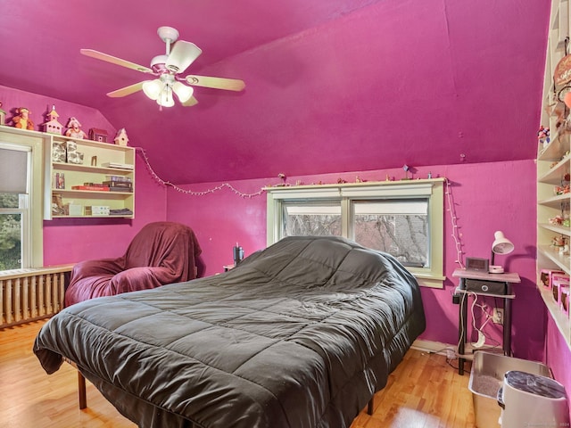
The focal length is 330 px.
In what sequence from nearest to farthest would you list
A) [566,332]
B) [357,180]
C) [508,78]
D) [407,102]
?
[566,332], [508,78], [407,102], [357,180]

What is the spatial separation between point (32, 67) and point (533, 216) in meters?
4.52

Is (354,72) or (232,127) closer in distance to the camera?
(354,72)

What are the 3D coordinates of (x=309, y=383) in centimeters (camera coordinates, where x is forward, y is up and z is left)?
(121, -62, -9)

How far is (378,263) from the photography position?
2.59 meters

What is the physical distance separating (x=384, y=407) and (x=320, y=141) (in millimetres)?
2217

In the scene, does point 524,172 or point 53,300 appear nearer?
point 524,172

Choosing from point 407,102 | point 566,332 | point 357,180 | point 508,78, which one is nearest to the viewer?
point 566,332

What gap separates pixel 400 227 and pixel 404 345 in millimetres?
1359

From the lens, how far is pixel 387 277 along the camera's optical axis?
98.1 inches

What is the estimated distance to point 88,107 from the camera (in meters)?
4.05

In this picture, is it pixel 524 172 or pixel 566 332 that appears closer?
pixel 566 332

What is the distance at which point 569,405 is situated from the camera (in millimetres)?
1515

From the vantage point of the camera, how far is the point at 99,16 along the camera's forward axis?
228 centimetres

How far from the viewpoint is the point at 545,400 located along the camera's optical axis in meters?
1.50

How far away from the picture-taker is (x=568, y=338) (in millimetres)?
1333

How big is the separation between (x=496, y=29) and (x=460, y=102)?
1.77ft

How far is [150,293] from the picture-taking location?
7.23 feet

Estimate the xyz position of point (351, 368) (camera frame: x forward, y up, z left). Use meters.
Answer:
(1.48, -0.69, -0.30)

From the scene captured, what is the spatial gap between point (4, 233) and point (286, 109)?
3.26 metres

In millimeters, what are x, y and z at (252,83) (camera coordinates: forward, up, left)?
(2824, 1111, 277)

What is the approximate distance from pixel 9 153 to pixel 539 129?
4778 mm

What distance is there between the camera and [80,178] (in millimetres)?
4074
